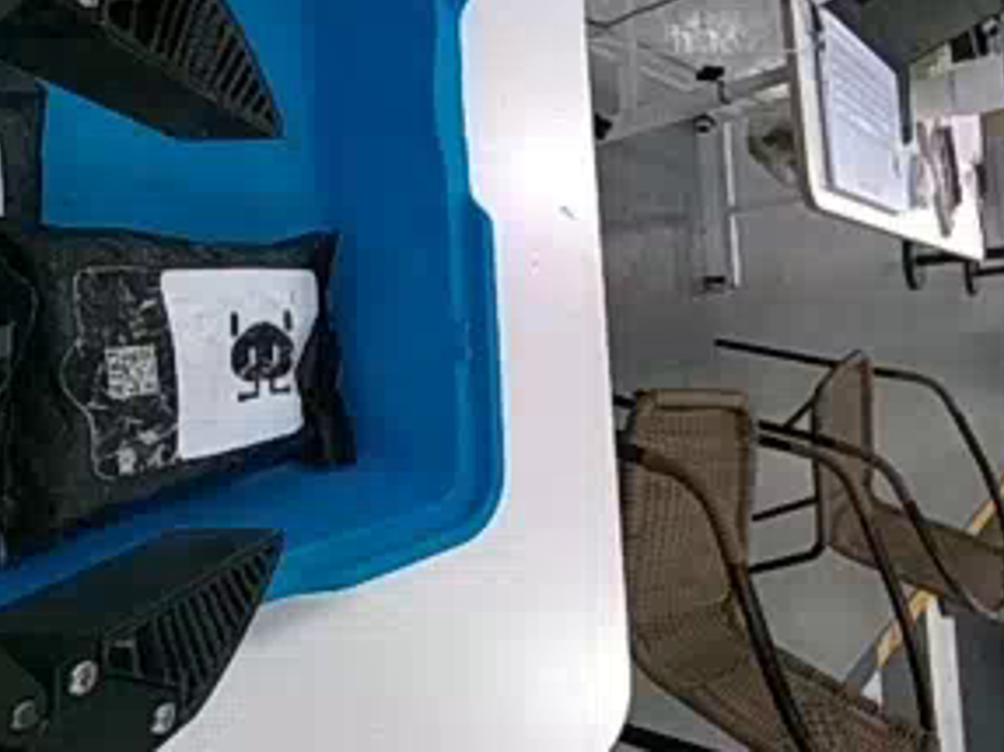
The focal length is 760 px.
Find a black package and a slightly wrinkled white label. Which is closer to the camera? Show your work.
Black package: at (176, 372), depth ~ 21.6 cm
Slightly wrinkled white label: at (243, 309), depth ~ 23.9 cm
Depths: 21.6 < 23.9
Closer to the camera: black package
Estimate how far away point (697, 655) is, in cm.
113.6
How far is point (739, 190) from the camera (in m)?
2.353
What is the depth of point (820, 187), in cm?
96.0
